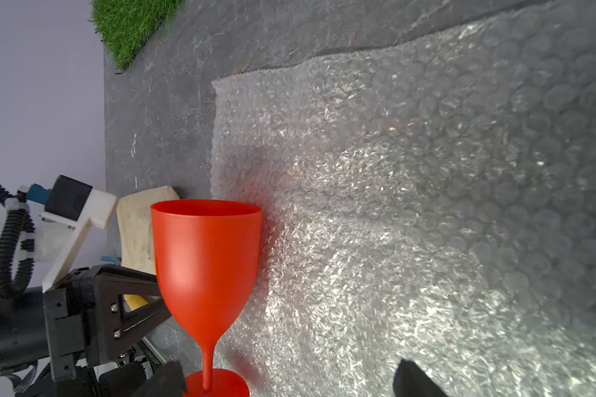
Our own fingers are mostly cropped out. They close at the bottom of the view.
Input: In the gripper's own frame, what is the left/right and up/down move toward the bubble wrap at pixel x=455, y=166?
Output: 0.086 m right, 0.050 m up.
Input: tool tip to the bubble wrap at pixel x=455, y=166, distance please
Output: Roughly 0.126 m.
